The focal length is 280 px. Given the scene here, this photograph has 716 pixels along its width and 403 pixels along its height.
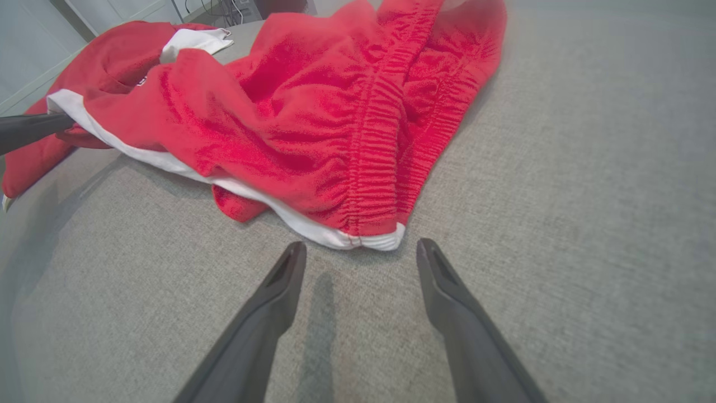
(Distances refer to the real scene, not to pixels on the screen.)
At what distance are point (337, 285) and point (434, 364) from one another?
0.05m

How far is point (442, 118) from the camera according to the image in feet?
0.48

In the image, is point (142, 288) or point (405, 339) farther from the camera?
point (142, 288)

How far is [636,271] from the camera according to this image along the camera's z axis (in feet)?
0.28

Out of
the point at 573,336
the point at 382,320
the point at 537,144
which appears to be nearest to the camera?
the point at 573,336

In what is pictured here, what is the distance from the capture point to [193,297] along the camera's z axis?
0.460ft

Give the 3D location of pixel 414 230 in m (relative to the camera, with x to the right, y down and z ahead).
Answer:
(0.026, 0.003, 0.128)

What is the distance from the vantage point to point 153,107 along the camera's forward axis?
0.15 m

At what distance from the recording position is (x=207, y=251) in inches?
6.11

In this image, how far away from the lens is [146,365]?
12.6 centimetres

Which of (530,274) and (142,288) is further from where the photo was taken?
(142,288)

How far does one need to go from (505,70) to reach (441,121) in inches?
2.83

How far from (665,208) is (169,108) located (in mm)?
233

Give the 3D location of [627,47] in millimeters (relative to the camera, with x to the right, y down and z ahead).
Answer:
(159, -104, 153)

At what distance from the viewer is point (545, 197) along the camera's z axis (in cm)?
11.6

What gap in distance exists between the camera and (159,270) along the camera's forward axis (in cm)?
15.7

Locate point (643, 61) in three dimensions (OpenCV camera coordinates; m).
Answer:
(0.158, -0.090, 0.143)

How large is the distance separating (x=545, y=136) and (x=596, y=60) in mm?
70

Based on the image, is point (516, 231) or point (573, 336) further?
point (516, 231)

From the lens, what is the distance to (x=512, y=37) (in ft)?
0.63

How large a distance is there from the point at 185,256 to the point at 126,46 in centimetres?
30.7

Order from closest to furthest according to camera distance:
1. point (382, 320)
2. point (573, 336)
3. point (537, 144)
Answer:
point (573, 336), point (382, 320), point (537, 144)

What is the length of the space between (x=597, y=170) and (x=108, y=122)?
0.912 ft
